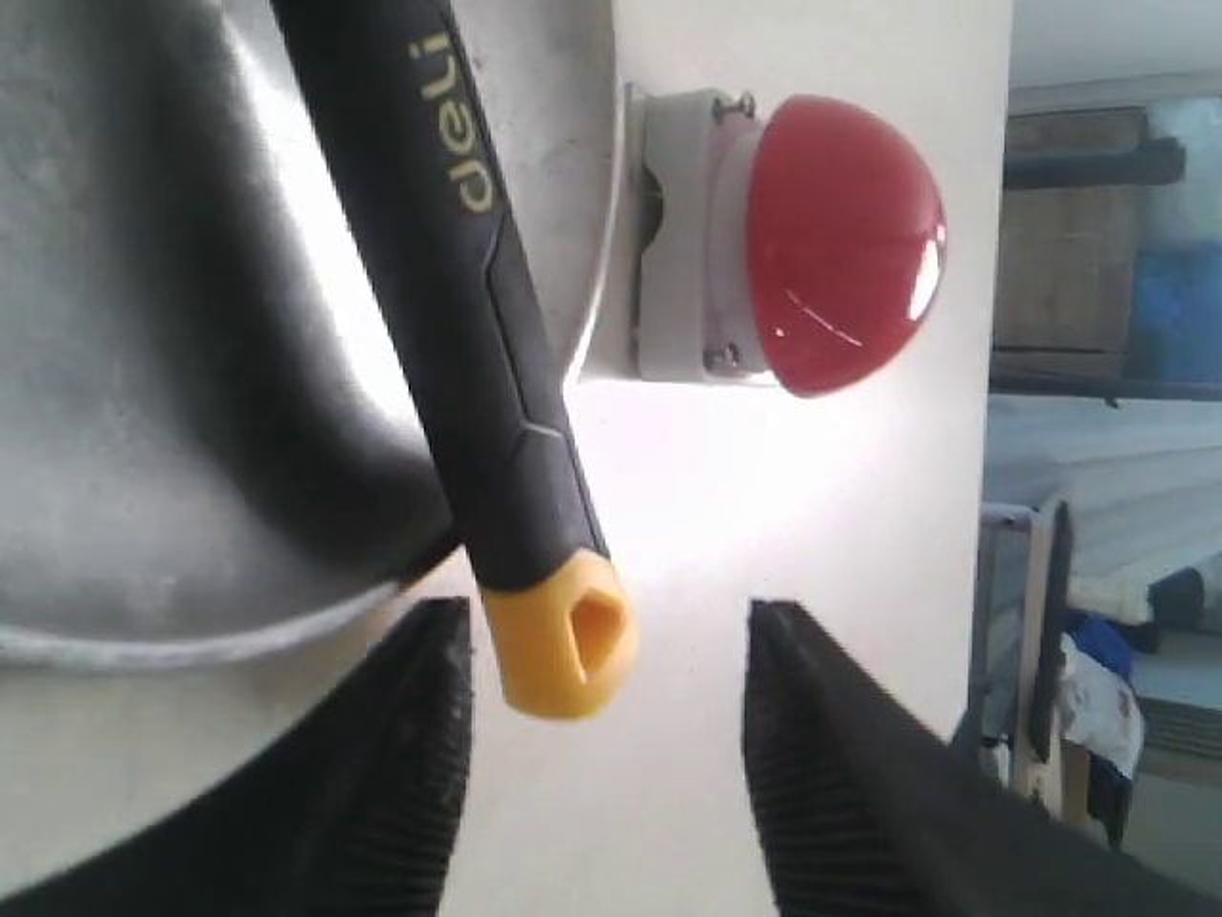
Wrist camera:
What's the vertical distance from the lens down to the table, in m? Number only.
0.136
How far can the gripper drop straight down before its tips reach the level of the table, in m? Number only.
0.079
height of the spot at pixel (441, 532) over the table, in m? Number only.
0.018
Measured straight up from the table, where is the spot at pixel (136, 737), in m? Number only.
0.000
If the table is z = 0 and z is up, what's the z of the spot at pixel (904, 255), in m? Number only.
0.072
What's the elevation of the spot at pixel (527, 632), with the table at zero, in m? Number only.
0.037
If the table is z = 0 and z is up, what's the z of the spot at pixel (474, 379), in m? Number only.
0.037
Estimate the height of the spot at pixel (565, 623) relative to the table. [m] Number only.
0.043
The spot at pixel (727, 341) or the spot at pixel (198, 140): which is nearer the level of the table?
spot at pixel (198, 140)
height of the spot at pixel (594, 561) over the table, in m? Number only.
0.043
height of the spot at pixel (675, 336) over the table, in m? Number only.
0.016
